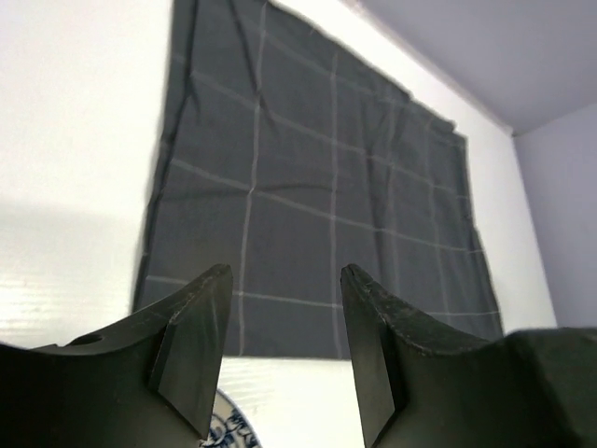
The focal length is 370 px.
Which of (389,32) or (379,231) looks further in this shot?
(389,32)

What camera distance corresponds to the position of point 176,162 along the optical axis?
0.276 metres

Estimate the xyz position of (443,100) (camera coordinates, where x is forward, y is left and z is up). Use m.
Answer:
(0.648, -0.254, 0.230)

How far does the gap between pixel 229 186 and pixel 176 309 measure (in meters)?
0.204

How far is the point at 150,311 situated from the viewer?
0.094 meters

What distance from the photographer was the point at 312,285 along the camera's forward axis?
326 mm

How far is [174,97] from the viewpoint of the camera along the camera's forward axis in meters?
0.294

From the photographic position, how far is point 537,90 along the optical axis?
28.65 inches

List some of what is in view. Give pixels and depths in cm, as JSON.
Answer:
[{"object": "dinner table", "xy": [75, 140], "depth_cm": 23.8}, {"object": "lilac wall", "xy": [485, 47], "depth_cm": 62.8}, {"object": "blue-patterned plate", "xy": [229, 431], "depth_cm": 22.7}, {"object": "dark grey checked cloth", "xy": [317, 187], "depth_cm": 36.7}]

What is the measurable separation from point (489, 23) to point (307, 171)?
0.462 meters

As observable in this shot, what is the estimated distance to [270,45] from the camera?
1.247 feet

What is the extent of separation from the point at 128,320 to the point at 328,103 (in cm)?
37.4

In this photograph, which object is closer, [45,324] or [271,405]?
[45,324]

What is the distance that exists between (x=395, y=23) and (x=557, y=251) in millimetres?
574

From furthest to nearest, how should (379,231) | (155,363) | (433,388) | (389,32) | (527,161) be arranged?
1. (527,161)
2. (389,32)
3. (379,231)
4. (155,363)
5. (433,388)

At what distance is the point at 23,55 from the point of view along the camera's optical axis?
9.20 inches

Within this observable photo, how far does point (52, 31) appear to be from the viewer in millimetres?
250

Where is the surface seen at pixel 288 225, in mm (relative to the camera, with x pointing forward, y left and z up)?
(329, 11, 4)
